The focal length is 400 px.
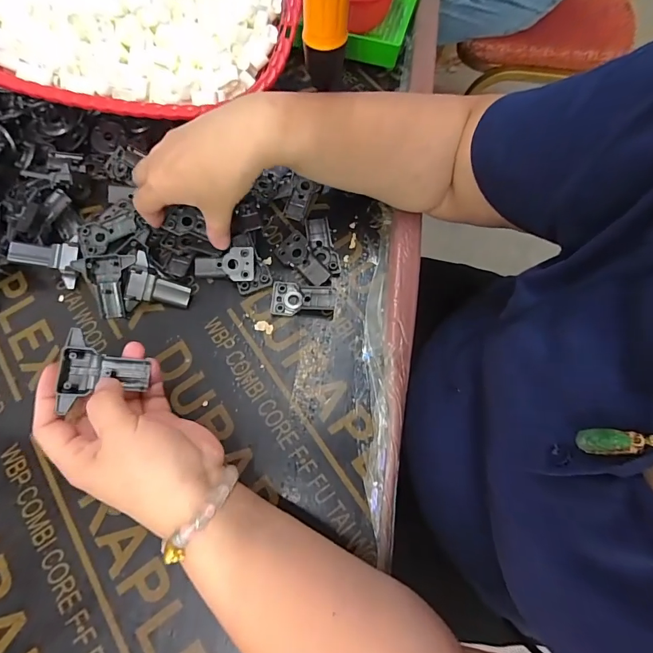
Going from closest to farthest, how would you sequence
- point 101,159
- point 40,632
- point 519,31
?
point 40,632 < point 101,159 < point 519,31

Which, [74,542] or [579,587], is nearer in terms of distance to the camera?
[579,587]

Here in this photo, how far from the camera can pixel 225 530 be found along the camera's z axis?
0.807 ft

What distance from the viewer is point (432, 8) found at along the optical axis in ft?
1.65

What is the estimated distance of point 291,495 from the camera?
0.33 m

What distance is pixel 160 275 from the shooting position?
1.216ft

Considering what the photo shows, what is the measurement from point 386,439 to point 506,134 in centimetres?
26.6

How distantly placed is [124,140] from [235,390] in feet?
1.02

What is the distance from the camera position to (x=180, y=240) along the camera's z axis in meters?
0.38

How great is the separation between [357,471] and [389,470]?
27mm

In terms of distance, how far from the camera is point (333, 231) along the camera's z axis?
0.41m

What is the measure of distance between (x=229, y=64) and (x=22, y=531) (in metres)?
0.45

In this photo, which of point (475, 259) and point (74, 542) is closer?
point (74, 542)

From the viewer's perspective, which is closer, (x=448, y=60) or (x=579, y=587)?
(x=579, y=587)

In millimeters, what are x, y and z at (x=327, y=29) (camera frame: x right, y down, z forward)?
(0, -213, 272)

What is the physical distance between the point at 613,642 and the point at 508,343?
153 mm

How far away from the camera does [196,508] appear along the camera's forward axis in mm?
239

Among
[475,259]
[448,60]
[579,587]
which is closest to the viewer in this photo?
[579,587]

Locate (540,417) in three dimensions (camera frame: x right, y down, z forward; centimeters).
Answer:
(12.3, 5.2, 24.6)

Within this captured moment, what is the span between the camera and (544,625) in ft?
0.77

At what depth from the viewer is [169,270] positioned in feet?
1.23

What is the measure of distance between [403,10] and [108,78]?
0.37 metres

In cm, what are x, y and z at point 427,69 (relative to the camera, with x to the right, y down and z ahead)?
(12.1, -31.5, 47.4)
